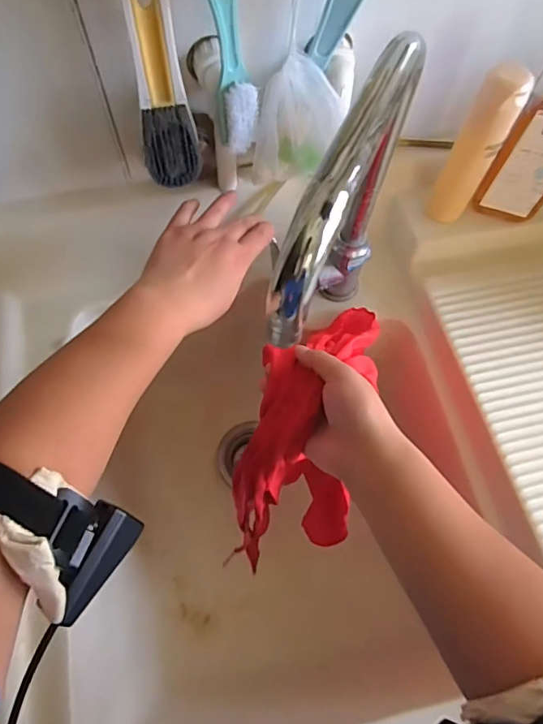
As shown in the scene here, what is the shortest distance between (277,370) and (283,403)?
2.8cm

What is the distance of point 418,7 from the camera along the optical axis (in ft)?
1.430

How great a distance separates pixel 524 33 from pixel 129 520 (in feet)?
1.841

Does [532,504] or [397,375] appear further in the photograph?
[397,375]

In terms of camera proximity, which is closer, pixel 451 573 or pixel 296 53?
pixel 451 573

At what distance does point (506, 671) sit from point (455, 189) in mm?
437

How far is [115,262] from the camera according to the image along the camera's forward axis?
0.581 m

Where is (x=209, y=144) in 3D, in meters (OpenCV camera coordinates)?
(-0.062, -0.218, 0.480)

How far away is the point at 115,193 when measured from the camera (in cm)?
53.6

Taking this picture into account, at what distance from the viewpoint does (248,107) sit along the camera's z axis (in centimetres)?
40.6

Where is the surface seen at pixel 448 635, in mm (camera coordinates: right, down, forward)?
(105, 162, 299)

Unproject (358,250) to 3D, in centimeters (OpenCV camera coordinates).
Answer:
(9.0, -11.6, 50.4)

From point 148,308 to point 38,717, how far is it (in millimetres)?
354

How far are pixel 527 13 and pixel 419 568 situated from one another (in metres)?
0.500

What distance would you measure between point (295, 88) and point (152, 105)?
122mm

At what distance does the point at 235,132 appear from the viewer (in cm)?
42.4

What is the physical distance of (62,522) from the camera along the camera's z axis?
0.257 m

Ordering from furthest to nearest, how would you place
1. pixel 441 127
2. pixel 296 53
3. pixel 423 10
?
pixel 441 127 → pixel 423 10 → pixel 296 53

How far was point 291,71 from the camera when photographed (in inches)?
15.45

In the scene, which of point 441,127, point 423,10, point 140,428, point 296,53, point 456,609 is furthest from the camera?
point 140,428

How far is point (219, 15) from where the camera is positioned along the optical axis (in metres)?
0.346

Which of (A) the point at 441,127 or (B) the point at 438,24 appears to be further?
(A) the point at 441,127

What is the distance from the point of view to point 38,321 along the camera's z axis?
571 millimetres
